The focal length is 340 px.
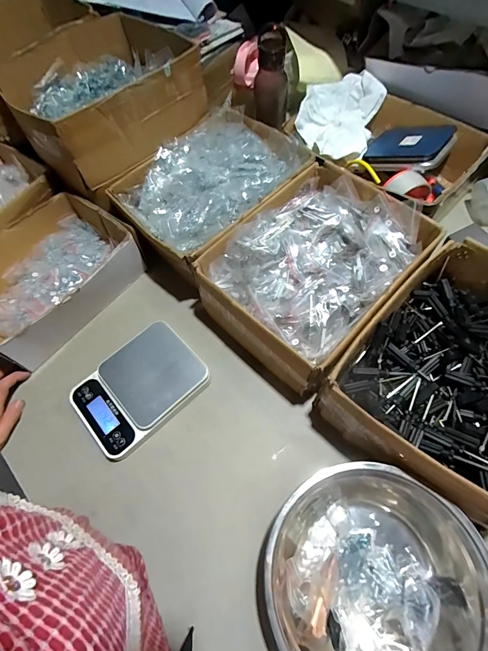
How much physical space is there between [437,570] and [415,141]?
2.312ft

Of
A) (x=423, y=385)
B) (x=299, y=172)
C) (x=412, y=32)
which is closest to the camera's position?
(x=423, y=385)

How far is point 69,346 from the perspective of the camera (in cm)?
60.1

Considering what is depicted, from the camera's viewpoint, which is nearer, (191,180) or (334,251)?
(334,251)

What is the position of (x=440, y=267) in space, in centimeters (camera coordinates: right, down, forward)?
(32.2, -9.5, 56.9)

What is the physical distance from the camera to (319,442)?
0.508 metres

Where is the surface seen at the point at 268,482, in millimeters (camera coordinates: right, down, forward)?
(35, 231, 495)

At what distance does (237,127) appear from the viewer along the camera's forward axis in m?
0.628

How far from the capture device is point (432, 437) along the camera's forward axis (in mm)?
442

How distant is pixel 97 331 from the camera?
62.1cm

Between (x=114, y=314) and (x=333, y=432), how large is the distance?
0.444 metres

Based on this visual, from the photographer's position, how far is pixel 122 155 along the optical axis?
65.2 centimetres

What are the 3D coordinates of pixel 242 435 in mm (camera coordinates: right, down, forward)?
(-3, 177, 540)

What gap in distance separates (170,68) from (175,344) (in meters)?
0.460

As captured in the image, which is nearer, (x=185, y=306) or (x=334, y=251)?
(x=334, y=251)

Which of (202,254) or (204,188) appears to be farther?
(204,188)

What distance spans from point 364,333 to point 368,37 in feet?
2.333

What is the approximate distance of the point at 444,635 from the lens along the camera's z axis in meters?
0.421

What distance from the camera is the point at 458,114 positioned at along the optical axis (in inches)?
26.31

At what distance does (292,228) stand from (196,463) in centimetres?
41.2

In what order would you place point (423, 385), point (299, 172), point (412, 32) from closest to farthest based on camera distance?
point (423, 385)
point (299, 172)
point (412, 32)

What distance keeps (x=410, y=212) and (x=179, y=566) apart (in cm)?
61.8

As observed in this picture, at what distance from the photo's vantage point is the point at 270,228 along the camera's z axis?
0.570 meters
